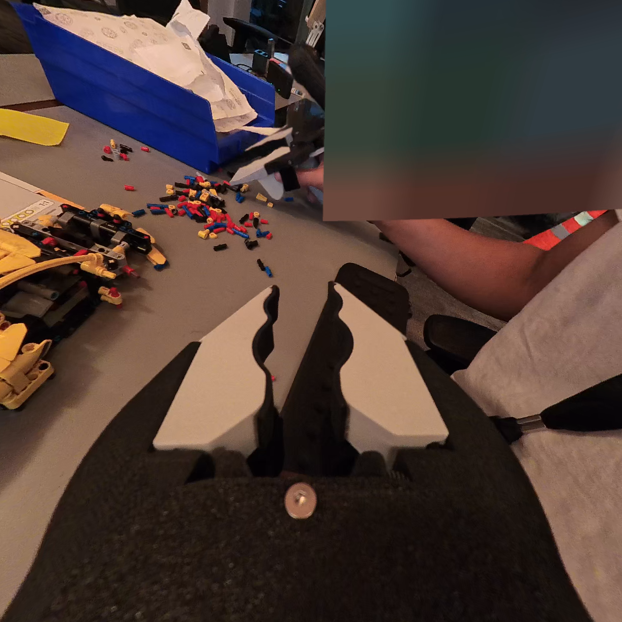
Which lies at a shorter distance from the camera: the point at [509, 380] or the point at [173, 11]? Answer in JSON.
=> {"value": "point at [509, 380]"}
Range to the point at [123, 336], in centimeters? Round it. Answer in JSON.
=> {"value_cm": 23}
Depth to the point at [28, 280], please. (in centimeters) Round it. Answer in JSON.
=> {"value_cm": 19}
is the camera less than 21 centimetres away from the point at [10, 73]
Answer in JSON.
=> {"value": false}
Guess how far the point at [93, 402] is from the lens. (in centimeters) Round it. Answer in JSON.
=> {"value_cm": 19}
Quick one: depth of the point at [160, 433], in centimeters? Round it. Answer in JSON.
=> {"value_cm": 6}
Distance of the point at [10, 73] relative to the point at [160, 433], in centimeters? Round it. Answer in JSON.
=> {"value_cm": 70}
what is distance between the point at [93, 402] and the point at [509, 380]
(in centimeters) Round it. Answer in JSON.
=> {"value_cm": 32}
